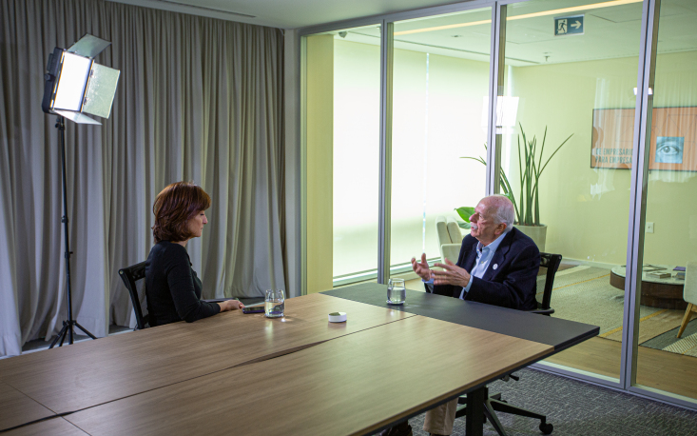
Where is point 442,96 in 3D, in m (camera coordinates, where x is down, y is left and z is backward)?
(-0.97, -0.76, -4.59)

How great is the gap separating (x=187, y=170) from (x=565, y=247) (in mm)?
3239

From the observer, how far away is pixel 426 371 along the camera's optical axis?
188cm

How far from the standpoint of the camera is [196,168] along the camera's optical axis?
16.9ft

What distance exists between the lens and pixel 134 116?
4.77 metres

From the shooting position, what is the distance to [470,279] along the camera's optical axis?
291 cm

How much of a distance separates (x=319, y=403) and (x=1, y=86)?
3.66 metres

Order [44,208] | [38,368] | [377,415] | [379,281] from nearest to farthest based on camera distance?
[377,415] < [38,368] < [44,208] < [379,281]

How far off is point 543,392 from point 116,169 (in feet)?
11.9

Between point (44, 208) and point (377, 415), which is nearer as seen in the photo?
point (377, 415)

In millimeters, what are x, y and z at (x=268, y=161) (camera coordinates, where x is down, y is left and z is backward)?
(-562, 794, -5680)

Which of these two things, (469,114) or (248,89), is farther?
(248,89)

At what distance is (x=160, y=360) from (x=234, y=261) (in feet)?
11.8

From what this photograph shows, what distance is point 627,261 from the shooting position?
365 cm

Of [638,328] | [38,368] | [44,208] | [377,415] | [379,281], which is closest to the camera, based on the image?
[377,415]

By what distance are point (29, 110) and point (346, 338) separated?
10.7 feet

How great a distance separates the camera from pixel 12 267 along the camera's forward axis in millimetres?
4055

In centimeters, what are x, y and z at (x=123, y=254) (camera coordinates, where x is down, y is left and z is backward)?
(31, 189, -479)

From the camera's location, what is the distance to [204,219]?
2789 mm

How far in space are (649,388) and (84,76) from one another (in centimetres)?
418

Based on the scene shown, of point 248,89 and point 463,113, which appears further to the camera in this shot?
point 248,89

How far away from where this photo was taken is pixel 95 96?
12.9 feet

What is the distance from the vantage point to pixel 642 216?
3.56 m
